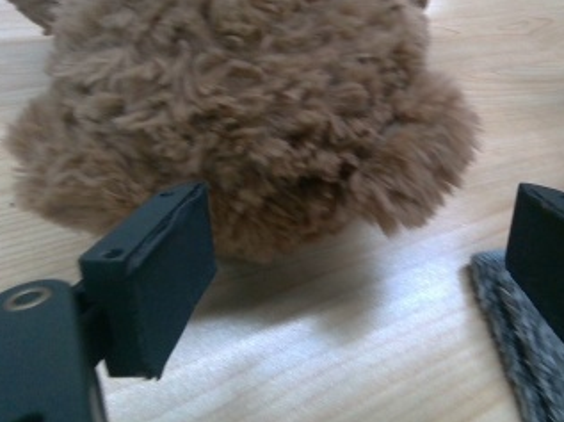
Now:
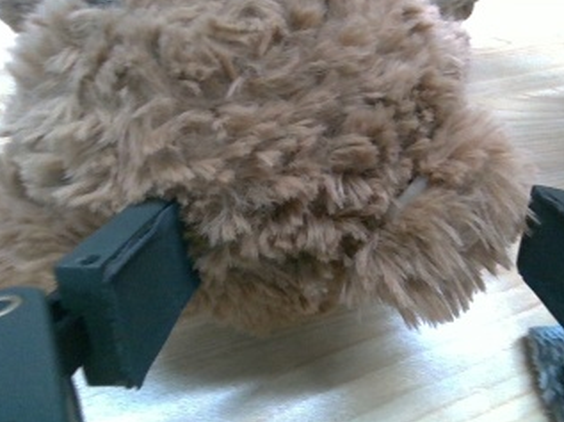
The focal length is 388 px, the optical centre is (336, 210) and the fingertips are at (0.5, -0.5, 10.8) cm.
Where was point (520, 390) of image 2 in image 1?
[464, 304]
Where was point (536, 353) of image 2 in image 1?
[476, 273]
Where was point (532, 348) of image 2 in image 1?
[474, 269]
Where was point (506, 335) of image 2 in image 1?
[454, 264]
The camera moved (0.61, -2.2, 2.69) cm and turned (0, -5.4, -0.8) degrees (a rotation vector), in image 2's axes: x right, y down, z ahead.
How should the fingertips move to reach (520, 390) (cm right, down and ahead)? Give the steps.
Match in image 1: (464, 304)
Lens distortion: small
Corrected for the turn = (464, 304) rotated by (0, 5.4, 0.8) degrees = (505, 310)
Disparity in y = 310 − 390 = -80 px
Pixels from centre = 310 − 210 = 100 px
Depth = (focal length × move down − pixels from centre × move ahead) / disparity = (388 × (-2.2) − 100 × 2.69) / (-80) = (-853.6 − 269) / (-80) = -1122.6 / (-80) = 14.0 cm
Right of the camera = (x − centre x) × depth / focal length = (520 − 336) × 14.0 / 388 = 6.6 cm
Down from the camera = (y − centre y) × depth / focal length = (390 − 210) × 14.0 / 388 = 6.5 cm
Offset = (right, down, depth) − fingertips = (6.6, 6.5, 14.0) − (0.5, -0.5, 10.8) = (6.1, 7.0, 3.2) cm
Would the fingertips close on that exact spot? no
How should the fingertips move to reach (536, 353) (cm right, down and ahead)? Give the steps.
Match in image 1: (476, 273)
Lens distortion: small
Corrected for the turn = (476, 273) rotated by (0, 5.4, 0.8) degrees = (518, 278)
Disparity in y = 278 − 353 = -75 px
Pixels from centre = 278 − 210 = 68 px
Depth = (focal length × move down − pixels from centre × move ahead) / disparity = (388 × (-2.2) − 68 × 2.69) / (-75) = (-853.6 − 182.92) / (-75) = -1036.52 / (-75) = 13.8 cm
Right of the camera = (x − centre x) × depth / focal length = (536 − 336) × 13.8 / 388 = 7.1 cm
Down from the camera = (y − centre y) × depth / focal length = (353 − 210) × 13.8 / 388 = 5.1 cm
Offset = (right, down, depth) − fingertips = (7.1, 5.1, 13.8) − (0.5, -0.5, 10.8) = (6.6, 5.6, 3.0) cm
Would the fingertips close on that exact spot? no
